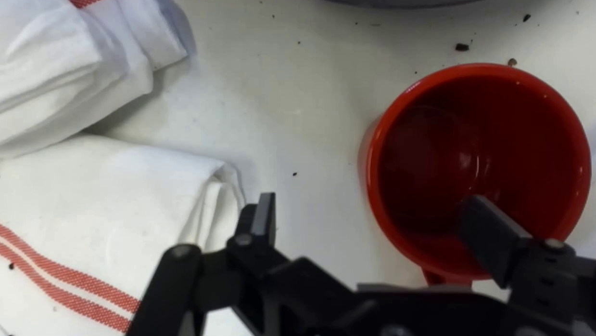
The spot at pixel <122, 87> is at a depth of 210 millimeters.
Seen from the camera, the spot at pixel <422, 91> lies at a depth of 146 millimeters.
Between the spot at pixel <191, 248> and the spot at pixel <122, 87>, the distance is 140 millimeters.
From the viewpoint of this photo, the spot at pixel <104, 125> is 237 millimeters away.
